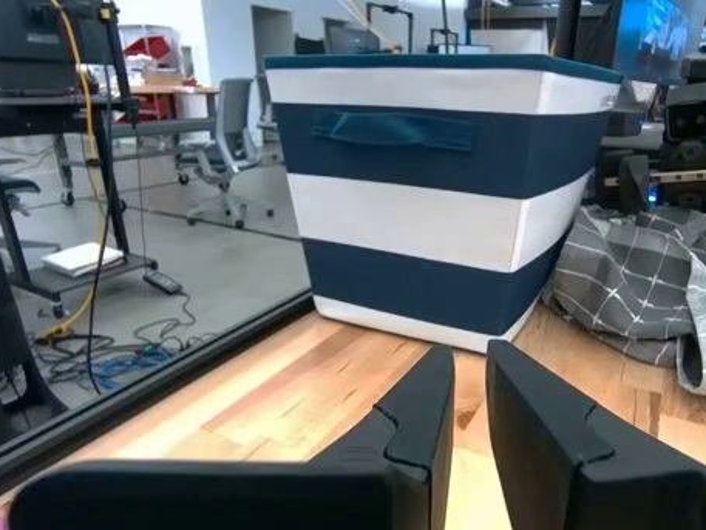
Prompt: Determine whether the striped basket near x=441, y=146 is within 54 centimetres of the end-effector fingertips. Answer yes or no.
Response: yes

